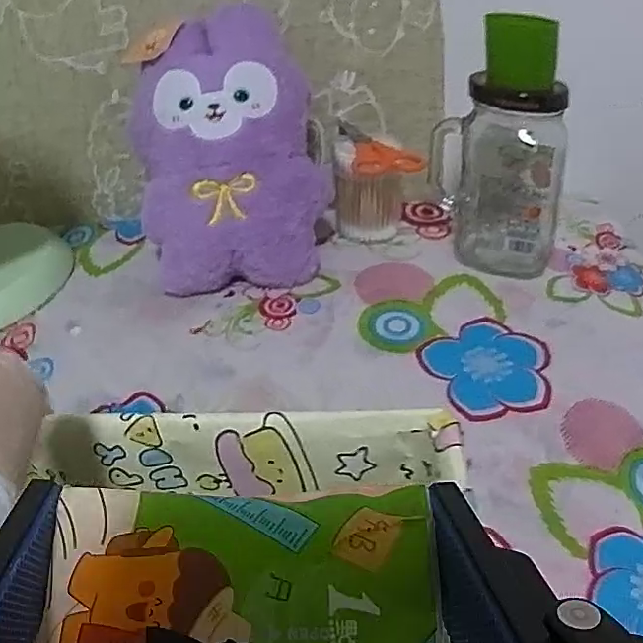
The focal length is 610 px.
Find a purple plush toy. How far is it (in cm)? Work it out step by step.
Position in the image: (234, 195)
Endpoints: (144, 162), (305, 139)
Size in the image = √((305 - 144)² + (162 - 139)²) = 163 px
Real size ≈ 11.9 cm
Depth = focal length × real size / size in the image = 610 × 11.9 / 163 = 44.5 cm
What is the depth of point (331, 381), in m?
0.358
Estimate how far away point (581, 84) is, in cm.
45.3
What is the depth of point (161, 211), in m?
0.427
